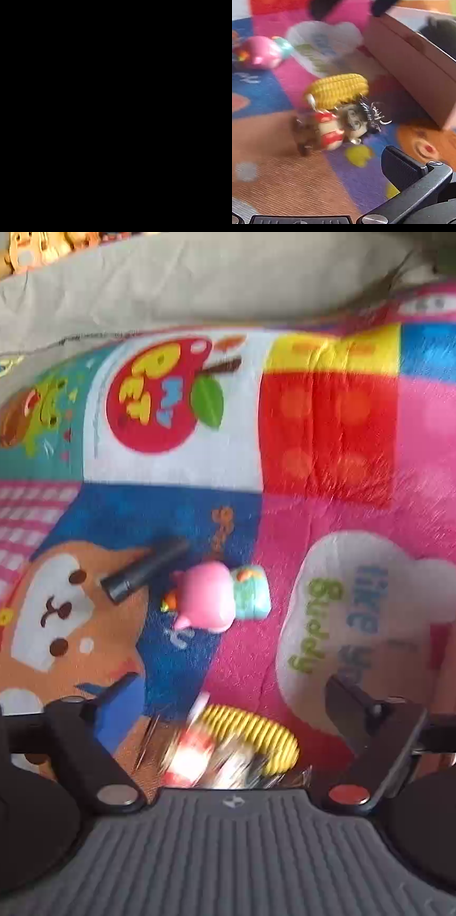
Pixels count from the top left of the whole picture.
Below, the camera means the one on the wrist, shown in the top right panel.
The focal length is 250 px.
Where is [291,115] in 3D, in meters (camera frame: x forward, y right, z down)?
(0.223, -0.047, 0.003)

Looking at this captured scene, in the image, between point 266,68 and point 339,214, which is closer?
point 339,214

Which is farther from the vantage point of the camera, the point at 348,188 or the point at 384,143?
the point at 384,143

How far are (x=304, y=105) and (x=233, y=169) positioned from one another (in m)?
0.10

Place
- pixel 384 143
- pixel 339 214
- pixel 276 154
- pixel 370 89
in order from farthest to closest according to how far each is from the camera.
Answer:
pixel 370 89, pixel 384 143, pixel 276 154, pixel 339 214

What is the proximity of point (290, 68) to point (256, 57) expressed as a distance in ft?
0.17

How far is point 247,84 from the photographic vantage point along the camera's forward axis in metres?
0.25

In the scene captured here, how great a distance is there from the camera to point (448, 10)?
46.7 cm

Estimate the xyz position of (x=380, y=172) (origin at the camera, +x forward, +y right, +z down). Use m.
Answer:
(0.191, 0.029, 0.047)

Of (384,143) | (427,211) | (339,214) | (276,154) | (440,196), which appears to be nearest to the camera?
(427,211)

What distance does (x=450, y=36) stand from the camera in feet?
0.97

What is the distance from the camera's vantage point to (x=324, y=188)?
0.555 feet

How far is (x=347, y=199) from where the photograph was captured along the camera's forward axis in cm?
16.6

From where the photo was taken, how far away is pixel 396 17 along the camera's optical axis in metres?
0.37

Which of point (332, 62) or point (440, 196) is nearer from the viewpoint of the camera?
point (440, 196)

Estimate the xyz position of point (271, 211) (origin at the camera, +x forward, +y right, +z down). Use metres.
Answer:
(0.146, -0.043, 0.063)

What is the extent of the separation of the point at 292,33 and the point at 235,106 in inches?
6.76

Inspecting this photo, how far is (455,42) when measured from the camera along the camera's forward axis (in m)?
0.29

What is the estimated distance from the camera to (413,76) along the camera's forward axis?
0.28 metres

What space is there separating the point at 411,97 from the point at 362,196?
6.05 inches

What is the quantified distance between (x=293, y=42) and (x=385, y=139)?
0.20 metres

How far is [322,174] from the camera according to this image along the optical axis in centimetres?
17.9

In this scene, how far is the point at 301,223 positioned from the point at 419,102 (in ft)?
0.78
